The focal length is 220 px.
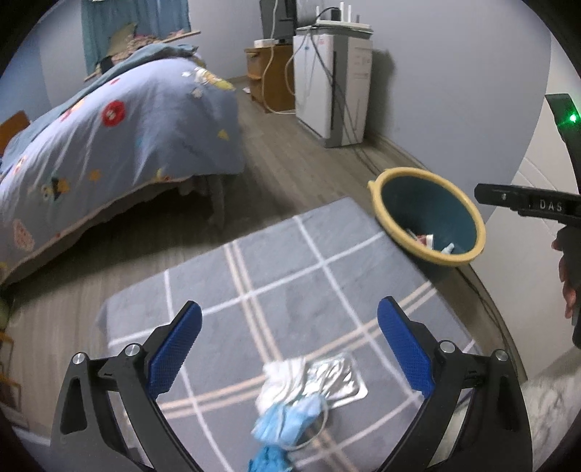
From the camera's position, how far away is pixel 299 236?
37.6 centimetres

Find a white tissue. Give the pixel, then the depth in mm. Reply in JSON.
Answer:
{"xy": [281, 381], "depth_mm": 224}

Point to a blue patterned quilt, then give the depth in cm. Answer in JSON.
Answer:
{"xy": [120, 127], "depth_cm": 41.0}

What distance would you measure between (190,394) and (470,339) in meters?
0.408

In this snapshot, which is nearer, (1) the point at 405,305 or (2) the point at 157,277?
(1) the point at 405,305

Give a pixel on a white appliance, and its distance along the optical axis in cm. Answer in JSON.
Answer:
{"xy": [330, 87], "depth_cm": 78.7}

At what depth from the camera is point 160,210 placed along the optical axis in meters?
0.781

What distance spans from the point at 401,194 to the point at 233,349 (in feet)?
1.553

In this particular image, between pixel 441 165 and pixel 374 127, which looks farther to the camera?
pixel 374 127

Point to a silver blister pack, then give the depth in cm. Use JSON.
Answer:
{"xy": [336, 378], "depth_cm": 22.7}

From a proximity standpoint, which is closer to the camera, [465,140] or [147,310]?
[147,310]

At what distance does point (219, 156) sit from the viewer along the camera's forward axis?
563 mm

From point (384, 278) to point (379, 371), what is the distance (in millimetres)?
141

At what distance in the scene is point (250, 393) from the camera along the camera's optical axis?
0.746ft

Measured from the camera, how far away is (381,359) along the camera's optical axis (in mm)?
243

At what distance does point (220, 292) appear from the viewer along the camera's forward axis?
0.318m

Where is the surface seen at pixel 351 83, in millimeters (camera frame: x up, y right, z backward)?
(690, 267, -786)

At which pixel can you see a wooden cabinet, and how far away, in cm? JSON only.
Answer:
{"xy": [269, 73], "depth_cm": 116.0}

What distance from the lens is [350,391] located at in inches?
8.56

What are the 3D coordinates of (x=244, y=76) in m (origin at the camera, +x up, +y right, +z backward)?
(2.218, -0.628, -2.388)

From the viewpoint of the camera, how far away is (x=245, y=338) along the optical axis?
274mm

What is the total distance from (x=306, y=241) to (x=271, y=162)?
68.5 cm

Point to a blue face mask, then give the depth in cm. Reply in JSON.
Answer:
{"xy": [285, 423], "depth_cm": 17.4}
